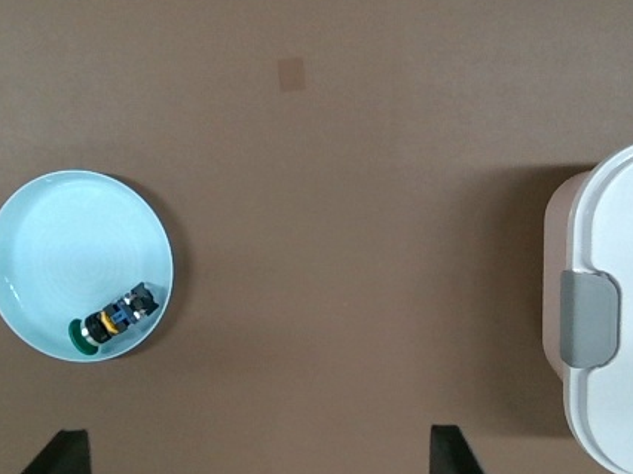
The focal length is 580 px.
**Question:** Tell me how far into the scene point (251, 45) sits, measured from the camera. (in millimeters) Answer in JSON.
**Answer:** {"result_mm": 523}

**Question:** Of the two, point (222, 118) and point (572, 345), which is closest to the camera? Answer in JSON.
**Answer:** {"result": "point (572, 345)"}

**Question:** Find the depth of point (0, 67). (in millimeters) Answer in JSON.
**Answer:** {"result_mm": 536}

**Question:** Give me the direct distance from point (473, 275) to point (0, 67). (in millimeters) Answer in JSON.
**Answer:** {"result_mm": 490}

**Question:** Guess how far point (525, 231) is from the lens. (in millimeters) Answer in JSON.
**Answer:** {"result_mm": 531}

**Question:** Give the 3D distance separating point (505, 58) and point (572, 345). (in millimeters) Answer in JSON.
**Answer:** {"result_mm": 264}

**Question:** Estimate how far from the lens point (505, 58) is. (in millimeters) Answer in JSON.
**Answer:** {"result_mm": 514}

